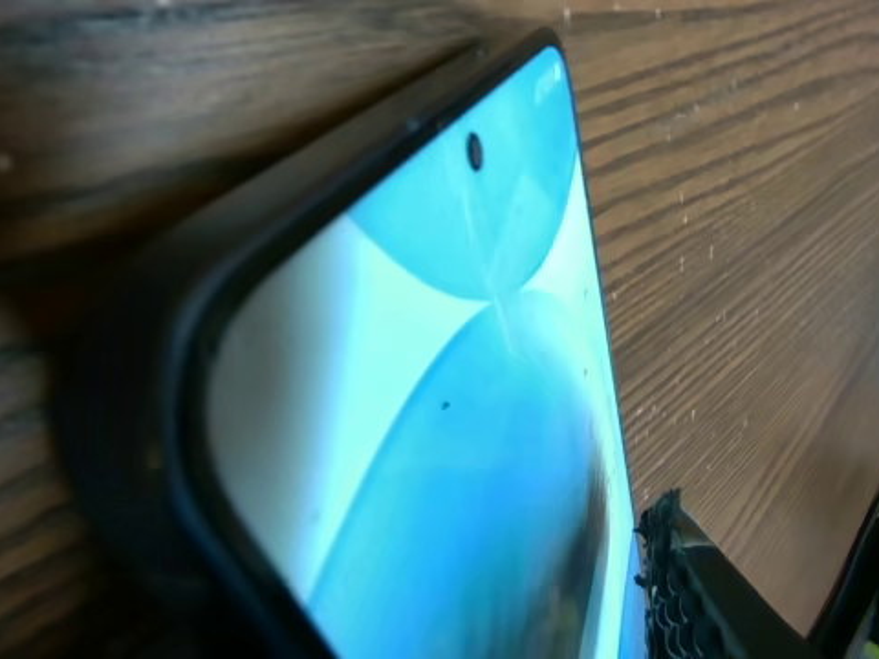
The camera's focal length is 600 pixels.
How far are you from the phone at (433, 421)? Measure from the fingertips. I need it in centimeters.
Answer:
3.5 cm.
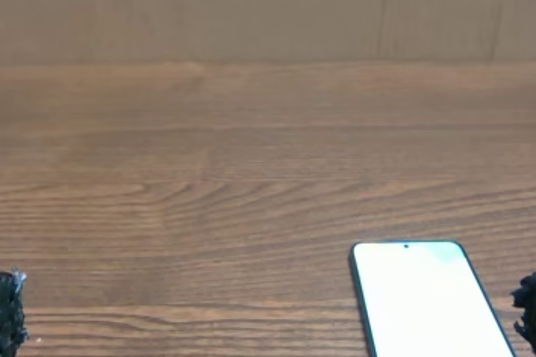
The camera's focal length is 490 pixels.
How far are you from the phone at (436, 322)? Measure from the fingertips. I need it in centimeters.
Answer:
22.0 cm.
